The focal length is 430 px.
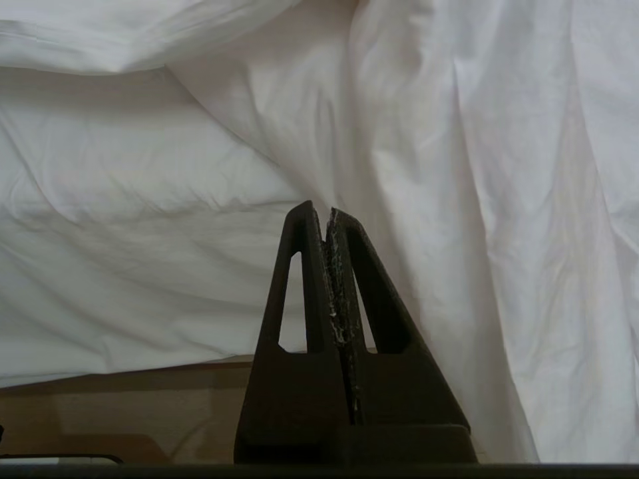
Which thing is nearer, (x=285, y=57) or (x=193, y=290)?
(x=285, y=57)

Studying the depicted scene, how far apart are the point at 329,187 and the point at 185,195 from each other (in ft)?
0.374

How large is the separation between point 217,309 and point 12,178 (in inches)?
8.20

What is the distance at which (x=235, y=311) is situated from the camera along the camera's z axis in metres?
0.429

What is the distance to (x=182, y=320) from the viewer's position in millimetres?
441

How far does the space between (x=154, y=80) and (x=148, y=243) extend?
0.136m

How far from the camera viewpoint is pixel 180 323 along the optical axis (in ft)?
1.453

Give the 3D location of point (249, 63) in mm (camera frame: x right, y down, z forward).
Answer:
(-49, -122, 296)

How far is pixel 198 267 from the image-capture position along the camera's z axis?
0.376 m

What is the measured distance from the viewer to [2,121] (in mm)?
327

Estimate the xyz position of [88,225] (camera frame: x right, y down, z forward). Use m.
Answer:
(-0.186, -0.011, 0.335)

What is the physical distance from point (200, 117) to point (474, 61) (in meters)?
0.217

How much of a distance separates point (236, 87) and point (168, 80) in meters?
0.082

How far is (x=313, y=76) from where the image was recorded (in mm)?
284

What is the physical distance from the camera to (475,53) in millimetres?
196

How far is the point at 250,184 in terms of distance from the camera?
0.326 metres

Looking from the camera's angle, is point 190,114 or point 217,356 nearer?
point 190,114

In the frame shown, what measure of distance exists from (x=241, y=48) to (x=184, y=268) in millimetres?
189

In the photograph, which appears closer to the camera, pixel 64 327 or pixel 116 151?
pixel 116 151

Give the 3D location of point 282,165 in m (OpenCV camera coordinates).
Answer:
(-0.028, -0.054, 0.320)

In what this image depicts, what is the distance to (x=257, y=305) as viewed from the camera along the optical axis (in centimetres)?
41.9
